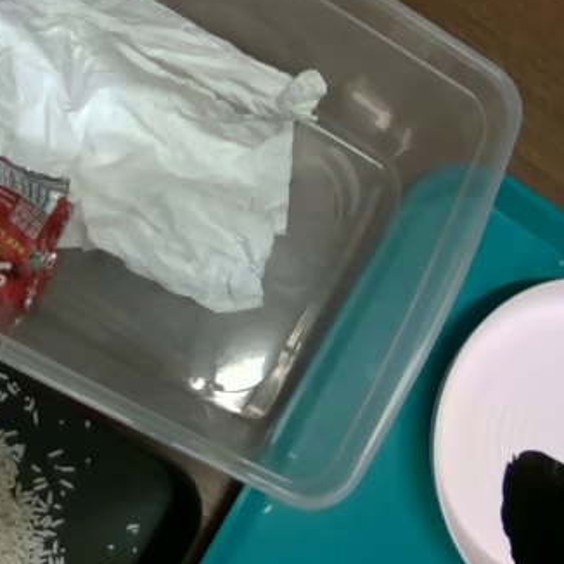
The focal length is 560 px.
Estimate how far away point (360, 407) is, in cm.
21.0
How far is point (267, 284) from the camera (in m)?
0.302
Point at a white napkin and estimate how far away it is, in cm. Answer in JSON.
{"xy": [123, 102], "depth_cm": 27.0}
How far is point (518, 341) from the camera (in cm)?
31.5
